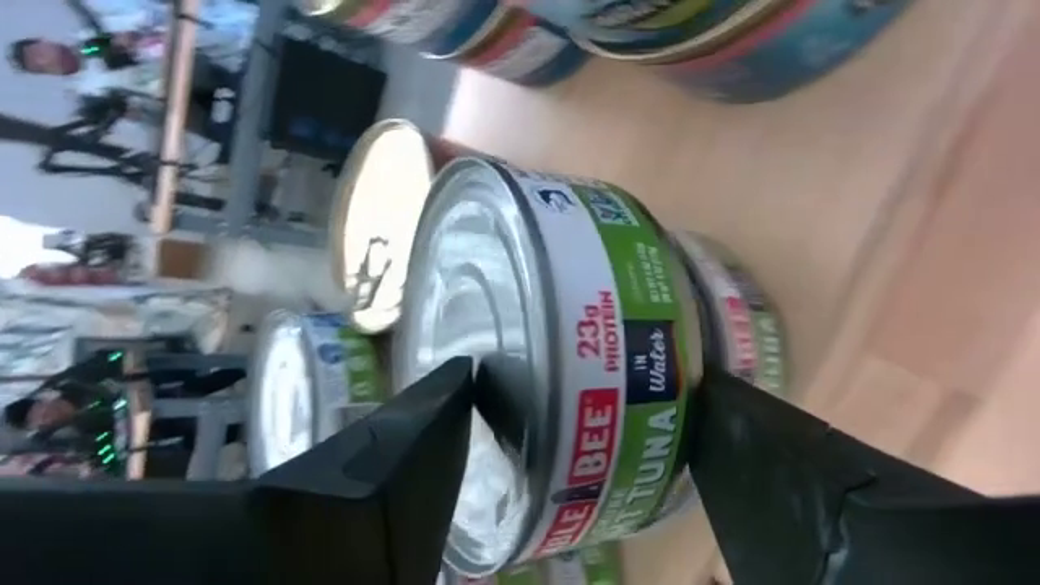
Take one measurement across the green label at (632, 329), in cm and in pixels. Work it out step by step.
Physical size ≈ 6.4 cm
Endpoints: (628, 195), (640, 525)
Apparent size = sqrt((640 - 628)^2 + (525 - 195)^2) = 330 px
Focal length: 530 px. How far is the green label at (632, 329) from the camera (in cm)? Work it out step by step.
Distance = focal length * physical size / apparent size = 530 * 6.4 / 330 = 10.3 cm
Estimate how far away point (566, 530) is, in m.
0.094
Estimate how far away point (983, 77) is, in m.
0.213
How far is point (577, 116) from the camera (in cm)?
18.9
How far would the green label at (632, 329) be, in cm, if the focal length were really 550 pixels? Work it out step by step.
Distance = focal length * physical size / apparent size = 550 * 6.4 / 330 = 10.7 cm
